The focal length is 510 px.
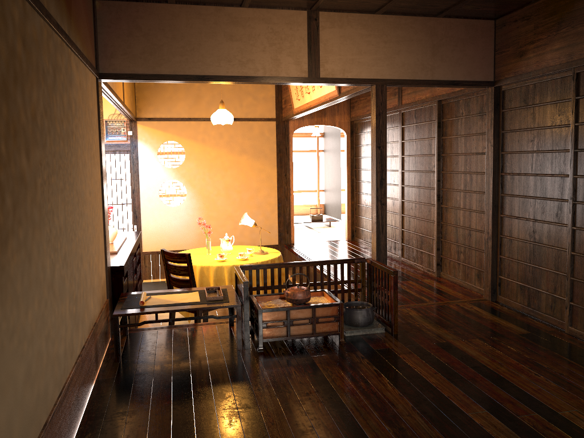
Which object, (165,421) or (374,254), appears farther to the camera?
(374,254)

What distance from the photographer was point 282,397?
9.54 feet

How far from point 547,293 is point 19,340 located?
3858 mm

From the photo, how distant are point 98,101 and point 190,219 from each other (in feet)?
14.0

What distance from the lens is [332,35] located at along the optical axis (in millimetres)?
4252

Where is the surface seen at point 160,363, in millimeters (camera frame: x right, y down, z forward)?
(-895, 1080, 3440)

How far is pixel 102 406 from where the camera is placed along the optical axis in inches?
112

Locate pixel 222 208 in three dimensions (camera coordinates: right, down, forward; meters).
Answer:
(-1.11, 0.06, 8.03)

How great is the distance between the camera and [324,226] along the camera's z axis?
34.3ft

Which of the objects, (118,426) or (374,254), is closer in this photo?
(118,426)

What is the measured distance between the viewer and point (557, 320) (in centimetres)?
402

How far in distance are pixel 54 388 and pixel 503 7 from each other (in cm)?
425

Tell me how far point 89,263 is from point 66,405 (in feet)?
3.41

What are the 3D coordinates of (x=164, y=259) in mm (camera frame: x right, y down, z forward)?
(-1252, 544, 4964)

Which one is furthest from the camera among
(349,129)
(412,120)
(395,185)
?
(349,129)

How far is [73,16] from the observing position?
9.74ft

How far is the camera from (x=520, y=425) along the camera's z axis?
8.39ft

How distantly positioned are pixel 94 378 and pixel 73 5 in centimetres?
227

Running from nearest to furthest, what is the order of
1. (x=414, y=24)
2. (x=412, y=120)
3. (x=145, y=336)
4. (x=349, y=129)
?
(x=145, y=336), (x=414, y=24), (x=412, y=120), (x=349, y=129)

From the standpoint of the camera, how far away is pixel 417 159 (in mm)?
6183

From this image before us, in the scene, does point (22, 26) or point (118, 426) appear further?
point (118, 426)

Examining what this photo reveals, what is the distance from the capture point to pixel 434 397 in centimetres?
287

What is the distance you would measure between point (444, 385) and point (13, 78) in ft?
8.95
